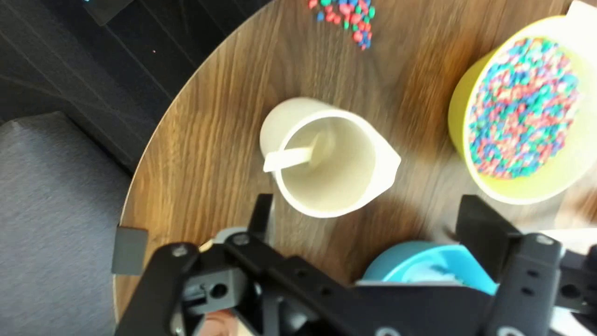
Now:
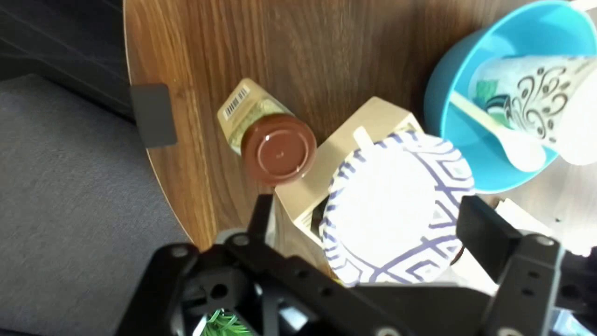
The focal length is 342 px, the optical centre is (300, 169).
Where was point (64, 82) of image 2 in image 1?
[83, 124]
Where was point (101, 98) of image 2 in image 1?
[111, 147]
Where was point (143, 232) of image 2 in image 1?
[98, 288]
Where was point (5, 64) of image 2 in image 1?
[39, 97]
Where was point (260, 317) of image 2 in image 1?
on the gripper
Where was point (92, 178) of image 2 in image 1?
[71, 224]
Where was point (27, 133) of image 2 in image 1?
[30, 170]
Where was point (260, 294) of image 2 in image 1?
on the gripper
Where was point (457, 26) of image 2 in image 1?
[399, 231]
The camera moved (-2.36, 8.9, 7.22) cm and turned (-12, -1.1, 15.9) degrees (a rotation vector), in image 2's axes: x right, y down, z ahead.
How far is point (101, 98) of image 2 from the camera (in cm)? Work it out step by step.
In image 1: (111, 147)
Lens distortion: small
Corrected for the turn = (111, 147) rotated by (12, 1.1, -15.9) degrees = (107, 128)
Shift in y = 128 - 98 = 30 px
Pixels from centre = 128 - 169 = -41 px
Depth = (focal length * move down - pixels from centre * move ahead) / shift = (342 * 8.9 - (-41) * 7.22) / 30 = (3043.8 - (-296.02)) / 30 = 3339.82 / 30 = 111.3 cm
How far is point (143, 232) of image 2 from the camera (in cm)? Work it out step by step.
In image 1: (98, 288)
Lens distortion: small
Corrected for the turn = (98, 288) rotated by (12, 1.1, -15.9) degrees = (147, 258)
Shift in y = 258 - 232 = 26 px
Pixels from centre = 258 - 169 = 89 px
Depth = (focal length * move down - pixels from centre * move ahead) / shift = (342 * 8.9 - 89 * 7.22) / 26 = (3043.8 - 642.58) / 26 = 2401.22 / 26 = 92.4 cm
